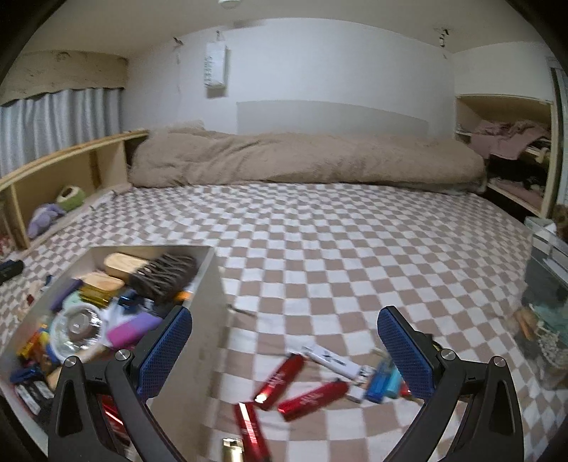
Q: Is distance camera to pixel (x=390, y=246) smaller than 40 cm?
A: no
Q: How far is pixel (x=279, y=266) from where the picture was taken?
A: Approximately 42.3 cm.
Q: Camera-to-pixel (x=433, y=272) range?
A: Estimated at 37.9 cm.
